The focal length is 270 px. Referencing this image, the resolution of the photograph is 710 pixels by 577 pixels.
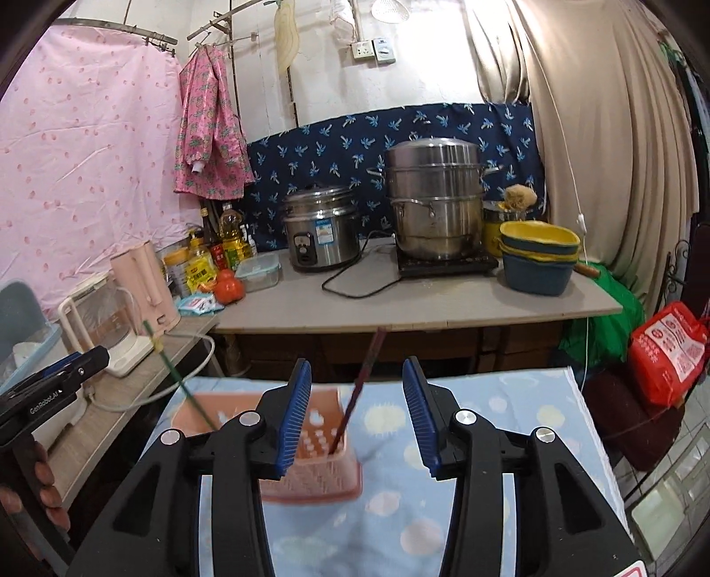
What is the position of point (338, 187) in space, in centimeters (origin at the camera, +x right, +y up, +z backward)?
(-5.9, 35.3, -83.0)

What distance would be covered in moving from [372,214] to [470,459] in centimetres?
109.1

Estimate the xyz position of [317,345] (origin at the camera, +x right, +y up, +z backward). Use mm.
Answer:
(-110, -132, -758)

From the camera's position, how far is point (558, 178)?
692mm

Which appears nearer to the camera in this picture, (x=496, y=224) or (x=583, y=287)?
(x=583, y=287)

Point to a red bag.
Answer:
[666, 351]

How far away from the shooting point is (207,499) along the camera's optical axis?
262 millimetres

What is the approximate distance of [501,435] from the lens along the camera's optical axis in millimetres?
70

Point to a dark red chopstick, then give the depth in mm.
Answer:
(353, 399), 249 mm

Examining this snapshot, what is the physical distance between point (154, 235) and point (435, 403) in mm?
1116

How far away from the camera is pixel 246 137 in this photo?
1.044m

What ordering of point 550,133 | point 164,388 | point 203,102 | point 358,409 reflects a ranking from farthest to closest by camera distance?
point 203,102, point 550,133, point 164,388, point 358,409

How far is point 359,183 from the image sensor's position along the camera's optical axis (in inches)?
39.67

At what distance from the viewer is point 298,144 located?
0.950 m

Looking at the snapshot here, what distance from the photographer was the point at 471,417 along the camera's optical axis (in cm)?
7.4

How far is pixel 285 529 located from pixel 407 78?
137.0cm

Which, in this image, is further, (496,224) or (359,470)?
(496,224)

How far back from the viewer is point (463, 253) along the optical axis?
0.716 meters

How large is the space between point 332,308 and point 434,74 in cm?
104.5
